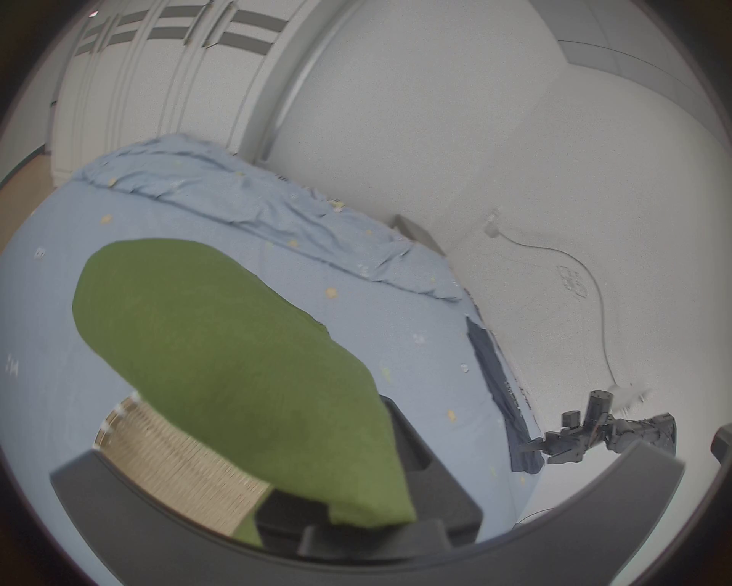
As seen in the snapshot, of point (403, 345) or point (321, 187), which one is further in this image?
point (321, 187)

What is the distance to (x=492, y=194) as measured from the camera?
128.1cm

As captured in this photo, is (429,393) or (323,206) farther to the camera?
(323,206)

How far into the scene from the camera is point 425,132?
3.891 ft

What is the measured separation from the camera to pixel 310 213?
1.962ft

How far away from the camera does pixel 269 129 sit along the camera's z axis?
98.4 centimetres

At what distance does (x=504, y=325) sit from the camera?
102.0cm

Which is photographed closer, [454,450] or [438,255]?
[454,450]

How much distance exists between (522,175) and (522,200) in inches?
9.38

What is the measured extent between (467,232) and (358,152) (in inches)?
40.18

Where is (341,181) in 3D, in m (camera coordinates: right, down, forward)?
(-0.187, -0.847, 1.372)

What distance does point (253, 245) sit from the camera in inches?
18.02

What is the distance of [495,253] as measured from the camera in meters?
1.163

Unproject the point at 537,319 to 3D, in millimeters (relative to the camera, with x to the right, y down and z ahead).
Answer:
(932, 139, 860)

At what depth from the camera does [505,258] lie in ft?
3.588

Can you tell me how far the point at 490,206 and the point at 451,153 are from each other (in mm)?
540

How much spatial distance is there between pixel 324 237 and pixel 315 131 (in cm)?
105.3

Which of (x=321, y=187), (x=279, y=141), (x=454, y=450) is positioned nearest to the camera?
(x=454, y=450)

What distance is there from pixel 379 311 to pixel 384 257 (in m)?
0.238

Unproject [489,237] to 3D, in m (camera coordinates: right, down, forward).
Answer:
(0.867, -0.393, 1.222)

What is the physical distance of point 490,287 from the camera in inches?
45.14

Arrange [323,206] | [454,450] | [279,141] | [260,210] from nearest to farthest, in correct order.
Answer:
[454,450] → [260,210] → [323,206] → [279,141]

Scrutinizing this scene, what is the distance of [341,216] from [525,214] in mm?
1199
